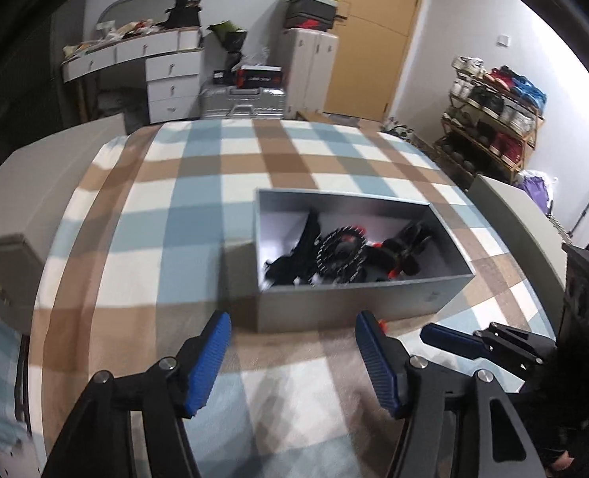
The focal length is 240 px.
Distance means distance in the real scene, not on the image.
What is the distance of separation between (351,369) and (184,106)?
163.3 cm

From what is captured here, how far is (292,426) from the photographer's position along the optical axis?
12.8cm

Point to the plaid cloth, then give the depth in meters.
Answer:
(198,231), 0.236 meters

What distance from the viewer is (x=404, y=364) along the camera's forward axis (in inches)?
2.82

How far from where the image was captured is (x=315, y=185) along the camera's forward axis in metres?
0.328

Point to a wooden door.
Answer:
(376, 53)

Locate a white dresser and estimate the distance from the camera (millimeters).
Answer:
(162, 77), 1060 millimeters

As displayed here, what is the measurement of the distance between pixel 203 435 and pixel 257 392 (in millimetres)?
50

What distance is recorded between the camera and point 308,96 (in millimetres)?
1395

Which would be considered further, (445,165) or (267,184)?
(445,165)

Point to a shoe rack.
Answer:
(494,116)

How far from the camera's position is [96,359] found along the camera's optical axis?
0.125m

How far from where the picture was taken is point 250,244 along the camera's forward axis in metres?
0.236

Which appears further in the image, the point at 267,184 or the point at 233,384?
the point at 267,184

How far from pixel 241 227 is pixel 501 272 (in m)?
0.384

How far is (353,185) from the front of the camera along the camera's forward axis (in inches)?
13.63

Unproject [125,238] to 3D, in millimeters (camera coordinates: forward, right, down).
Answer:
(212, -178, -4)

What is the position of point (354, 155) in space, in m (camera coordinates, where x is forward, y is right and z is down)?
(0.426, 0.111, -0.157)

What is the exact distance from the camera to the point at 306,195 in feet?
0.669

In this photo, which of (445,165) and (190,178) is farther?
(445,165)

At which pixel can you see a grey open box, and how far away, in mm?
(352, 306), 158 mm

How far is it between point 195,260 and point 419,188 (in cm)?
37.6
